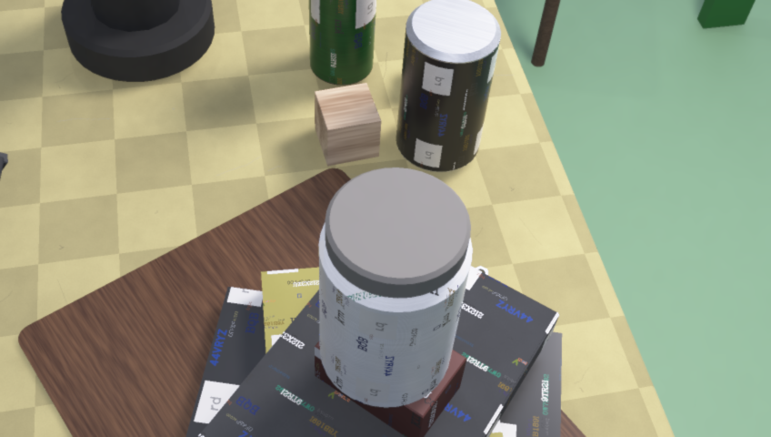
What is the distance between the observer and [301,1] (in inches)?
32.79

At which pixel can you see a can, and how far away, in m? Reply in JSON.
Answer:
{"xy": [445, 83], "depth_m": 0.639}

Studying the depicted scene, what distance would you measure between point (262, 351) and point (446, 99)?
0.215 metres

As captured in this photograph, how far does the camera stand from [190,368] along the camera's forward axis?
1.982 feet

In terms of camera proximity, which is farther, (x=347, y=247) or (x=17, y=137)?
(x=17, y=137)

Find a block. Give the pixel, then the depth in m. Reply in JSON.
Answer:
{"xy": [347, 124], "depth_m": 0.688}

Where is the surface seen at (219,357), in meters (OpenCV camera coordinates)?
(-0.106, 0.089, 0.595)

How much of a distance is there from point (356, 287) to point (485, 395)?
0.535ft

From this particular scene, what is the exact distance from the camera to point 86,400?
1.926ft

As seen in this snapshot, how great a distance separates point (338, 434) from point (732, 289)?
123.4 cm

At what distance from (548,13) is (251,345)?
4.408 ft

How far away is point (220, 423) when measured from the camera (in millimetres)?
523

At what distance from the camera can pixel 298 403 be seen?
53.3 cm

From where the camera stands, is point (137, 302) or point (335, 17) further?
point (335, 17)

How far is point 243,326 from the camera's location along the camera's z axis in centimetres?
60.9

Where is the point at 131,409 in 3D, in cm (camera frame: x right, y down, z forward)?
(-16.0, 12.0, 58.5)

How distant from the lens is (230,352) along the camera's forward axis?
23.50 inches

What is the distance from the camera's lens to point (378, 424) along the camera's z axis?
0.528m

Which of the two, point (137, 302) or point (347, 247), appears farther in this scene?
point (137, 302)
